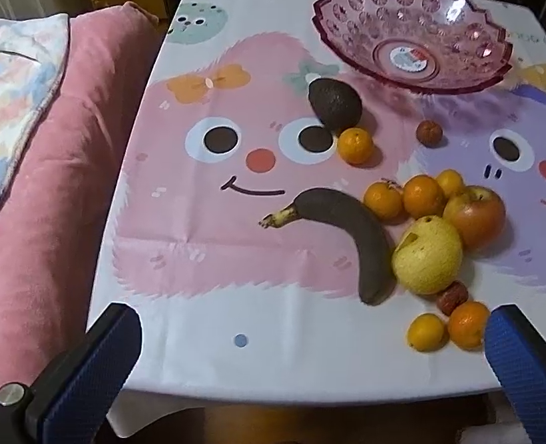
Q1. What depth would a depth sensor at the camera report for the cartoon cloth located at column 203, row 274?
(a) 401 mm
(b) 174 mm
(c) 264 mm
(d) 115 mm
A1. a

Q2. What depth would a depth sensor at the camera report for the yellow pear located at column 427, row 255?
(a) 1040 mm
(b) 488 mm
(c) 334 mm
(d) 712 mm
A2. c

Q3. What depth would a depth sensor at the camera report for the blackened banana located at column 371, row 243?
(a) 124 mm
(b) 218 mm
(c) 381 mm
A3. c

Q4. What depth would a depth sensor at the camera report for the avocado located at column 334, row 102?
(a) 309 mm
(b) 436 mm
A4. b

Q5. What depth would a depth sensor at the camera report for the spot at pixel column 465, row 42?
(a) 513 mm
(b) 354 mm
A5. a

Q6. What depth would a depth sensor at the camera report for the red apple located at column 474, row 215?
(a) 235 mm
(b) 356 mm
(c) 155 mm
A6. b

Q7. Between the empty pink plastic bowl located at column 414, row 42 and the spot at pixel column 393, row 272, which is further from where the shot was taken?
(a) the empty pink plastic bowl located at column 414, row 42
(b) the spot at pixel column 393, row 272
A7. a

Q8. How far off is the red apple located at column 474, row 215 from the yellow pear located at column 427, row 255?
(a) 239 mm
(b) 130 mm
(c) 438 mm
(d) 71 mm
A8. d

